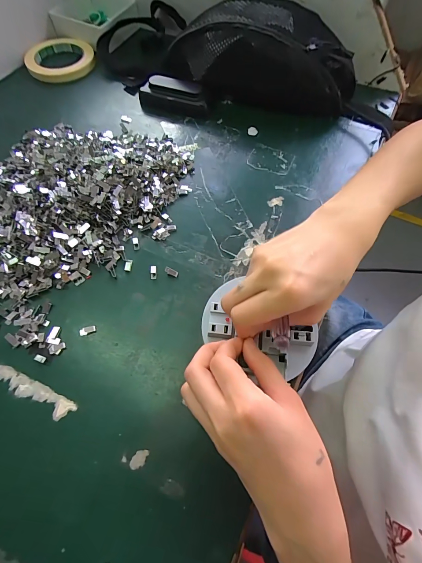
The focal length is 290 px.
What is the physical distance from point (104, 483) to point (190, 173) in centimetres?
33.3

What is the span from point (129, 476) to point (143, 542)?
1.67 inches

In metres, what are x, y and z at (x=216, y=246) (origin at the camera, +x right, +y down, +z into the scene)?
(0.007, -0.038, 0.324)

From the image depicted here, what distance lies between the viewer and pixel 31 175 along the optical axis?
1.121 feet

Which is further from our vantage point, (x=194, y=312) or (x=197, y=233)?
(x=197, y=233)

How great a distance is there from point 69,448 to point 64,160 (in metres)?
0.306

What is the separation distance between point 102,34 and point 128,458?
2.044 feet

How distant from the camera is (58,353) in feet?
0.877

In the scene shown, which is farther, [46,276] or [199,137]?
[199,137]

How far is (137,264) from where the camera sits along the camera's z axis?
31.3cm

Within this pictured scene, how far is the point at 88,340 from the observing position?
27.6 centimetres

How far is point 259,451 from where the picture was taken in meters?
0.176

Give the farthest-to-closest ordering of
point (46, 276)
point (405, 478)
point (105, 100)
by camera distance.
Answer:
point (105, 100) → point (46, 276) → point (405, 478)

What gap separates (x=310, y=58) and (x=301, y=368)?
39.5cm

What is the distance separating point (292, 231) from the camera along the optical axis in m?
0.234

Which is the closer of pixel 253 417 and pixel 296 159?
pixel 253 417

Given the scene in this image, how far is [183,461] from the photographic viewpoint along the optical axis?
23.1 centimetres

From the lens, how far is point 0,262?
0.302 m

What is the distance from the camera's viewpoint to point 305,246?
8.41 inches

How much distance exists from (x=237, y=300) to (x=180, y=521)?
0.544 feet

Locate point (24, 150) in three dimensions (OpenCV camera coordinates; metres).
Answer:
(-0.245, -0.173, 0.386)

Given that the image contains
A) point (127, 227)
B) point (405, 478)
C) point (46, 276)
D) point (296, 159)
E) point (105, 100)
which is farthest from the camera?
point (105, 100)

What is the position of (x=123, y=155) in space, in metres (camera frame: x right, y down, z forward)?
(-0.108, -0.155, 0.359)
